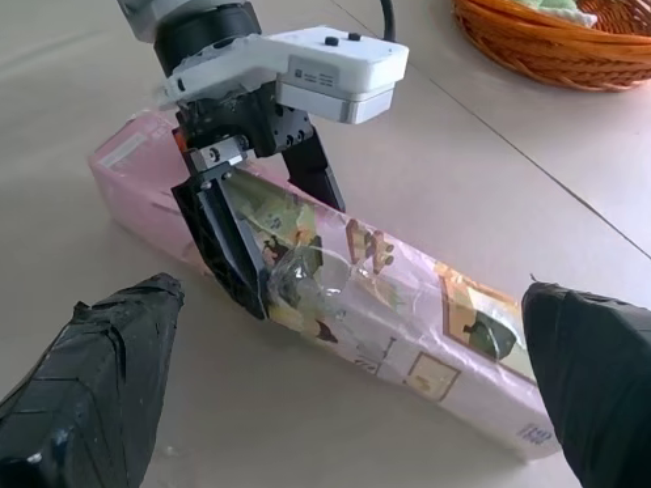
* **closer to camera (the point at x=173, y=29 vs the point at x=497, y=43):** The point at x=173, y=29.
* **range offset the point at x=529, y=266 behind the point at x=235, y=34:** 9.7 centimeters.
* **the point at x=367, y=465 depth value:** 23.6 centimeters.
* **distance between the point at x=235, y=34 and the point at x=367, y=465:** 20.1 centimeters.
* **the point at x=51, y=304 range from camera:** 26.4 centimeters.
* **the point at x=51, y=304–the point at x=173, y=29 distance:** 15.3 centimeters.
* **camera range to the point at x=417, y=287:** 23.2 centimeters.
